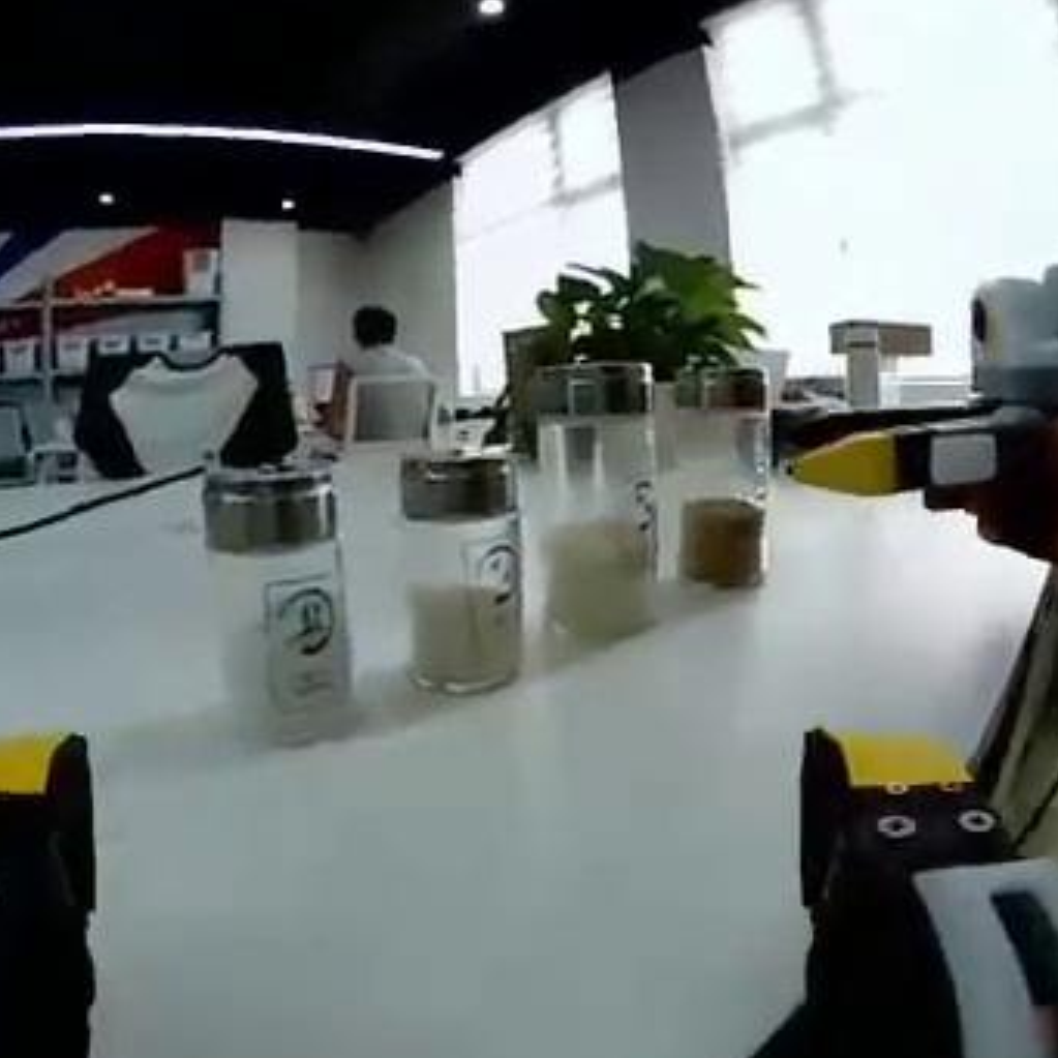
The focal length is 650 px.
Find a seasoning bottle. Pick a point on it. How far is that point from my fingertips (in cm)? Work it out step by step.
Where the fingertips would meet: pixel (438, 706), depth ≈ 12.4 cm
Seasoning bottle: pixel (454, 497), depth ≈ 23.0 cm
Forward = object depth - fingertip depth = 23.0 - 12.4 = 10.6 cm
Right of the fingertips ≈ 0.4 cm
Down from the fingertips ≈ -3.6 cm
Distance = sqrt(forward^2 + right^2 + down^2) = sqrt(10.6^2 + 0.4^2 + (-3.6)^2) = 11.2 cm
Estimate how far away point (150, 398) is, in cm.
123.2
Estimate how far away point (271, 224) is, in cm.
516.0
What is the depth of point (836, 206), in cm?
210.2
